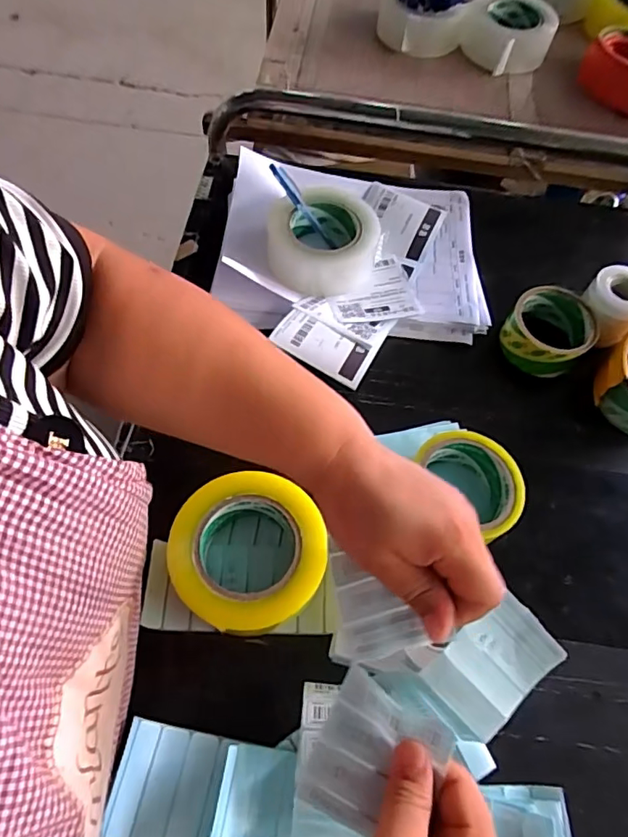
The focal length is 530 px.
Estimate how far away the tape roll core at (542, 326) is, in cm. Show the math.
Endpoints: (499, 331), (596, 332)
True span ~ 10.4 cm
Span in the image = sqrt((596 - 499)**2 + (332 - 331)**2) = 97 px
Distance from the camera = focal length * true span / span in the image = 530 * 10.4 / 97 = 56.8 cm
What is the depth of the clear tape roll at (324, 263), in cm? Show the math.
Endpoints: (266, 242), (380, 242)
True span ~ 12.7 cm
Span in the image = 380 - 266 = 114 px
Distance from the camera = focal length * true span / span in the image = 530 * 12.7 / 114 = 59.0 cm
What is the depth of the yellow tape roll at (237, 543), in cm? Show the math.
Endpoints: (246, 471), (246, 634)
True span ~ 13.4 cm
Span in the image = 634 - 471 = 163 px
Distance from the camera = focal length * true span / span in the image = 530 * 13.4 / 163 = 43.6 cm
